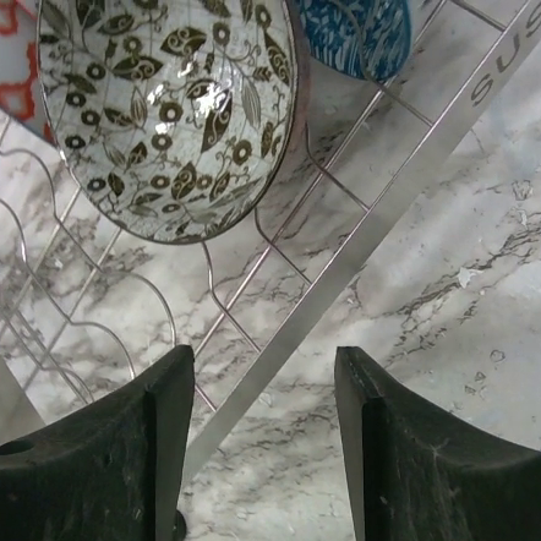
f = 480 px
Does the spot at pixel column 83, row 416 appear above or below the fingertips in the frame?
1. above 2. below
2. below
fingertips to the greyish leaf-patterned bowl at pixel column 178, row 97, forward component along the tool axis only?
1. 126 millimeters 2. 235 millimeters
1. 126 millimeters
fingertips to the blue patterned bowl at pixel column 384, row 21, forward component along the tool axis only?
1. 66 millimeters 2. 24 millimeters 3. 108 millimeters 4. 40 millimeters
3. 108 millimeters
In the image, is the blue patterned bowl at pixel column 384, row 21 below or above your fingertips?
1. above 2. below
1. above
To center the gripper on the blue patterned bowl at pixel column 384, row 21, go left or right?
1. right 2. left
1. right
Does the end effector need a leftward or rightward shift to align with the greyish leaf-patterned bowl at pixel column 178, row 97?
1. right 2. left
2. left
